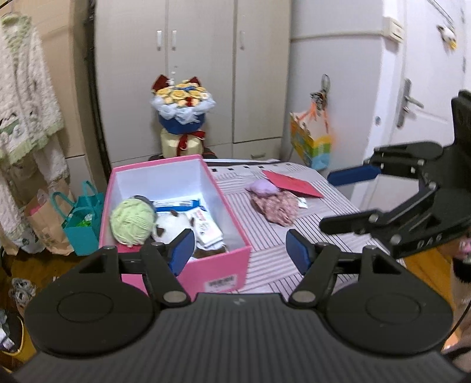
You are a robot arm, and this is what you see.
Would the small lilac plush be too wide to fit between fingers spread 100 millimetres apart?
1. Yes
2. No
2
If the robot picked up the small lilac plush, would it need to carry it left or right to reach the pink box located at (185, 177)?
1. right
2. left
2
